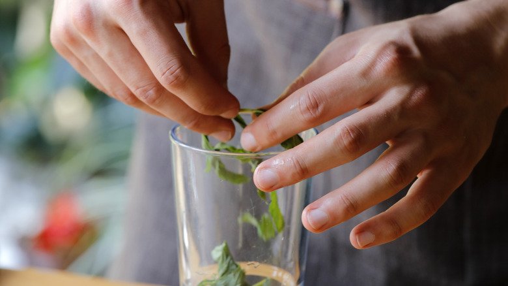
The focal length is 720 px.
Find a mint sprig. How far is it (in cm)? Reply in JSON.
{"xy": [243, 179], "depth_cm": 38.4}
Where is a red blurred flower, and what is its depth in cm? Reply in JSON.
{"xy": [61, 224], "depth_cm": 109.9}
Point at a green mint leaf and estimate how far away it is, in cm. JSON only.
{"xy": [221, 165], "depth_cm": 37.6}
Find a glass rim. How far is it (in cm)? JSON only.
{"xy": [220, 152], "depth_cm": 36.8}
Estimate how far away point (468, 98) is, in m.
0.426
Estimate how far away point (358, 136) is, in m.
0.388
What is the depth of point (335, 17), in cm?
54.5
